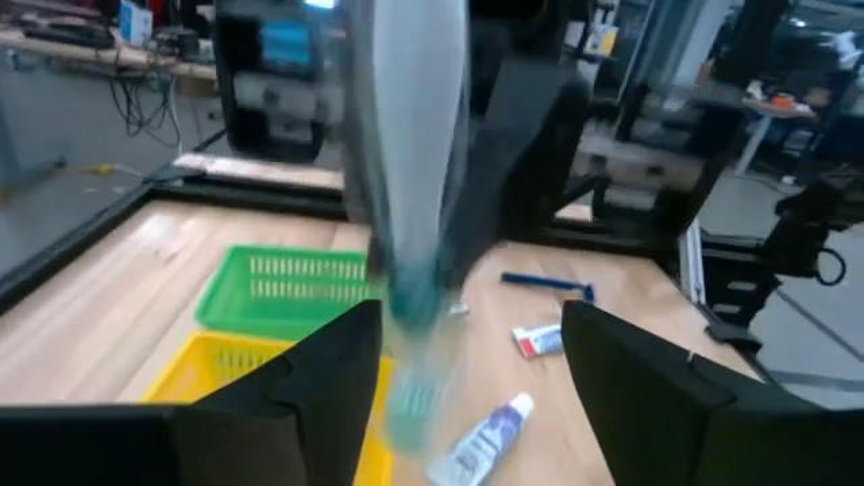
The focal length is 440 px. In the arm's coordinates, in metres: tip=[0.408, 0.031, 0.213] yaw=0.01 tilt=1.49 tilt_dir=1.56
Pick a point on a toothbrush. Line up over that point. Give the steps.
Toothbrush: pixel (407, 177)
Spot straight below the gripper: (476, 323)
Error right in the image ≈ -0.021 m
Error up in the image ≈ -0.012 m (measured in the arm's xy plane; from this camera angle, the point appears above the landing spot)
Image right, in the arm's axes = (cos(yaw), sin(yaw)) = (cos(0.01), sin(0.01)) = (1.000, 0.010)
Image up, in the arm's axes = (-sin(yaw), cos(yaw)) = (-0.010, 1.000)
Move = error right × image right + error up × image up = -0.021 × (1.000, 0.010) + (-0.012) × (-0.010, 1.000) = (-0.021, -0.012) m
New position = tip + move = (0.408, 0.031) + (-0.021, -0.012) = (0.387, 0.019) m
Length of the move = √((-0.021)² + (-0.012)²) = 0.024 m
Lined up to begin with (within 0.02 m)? 0.024 ≥ 0.02, so no
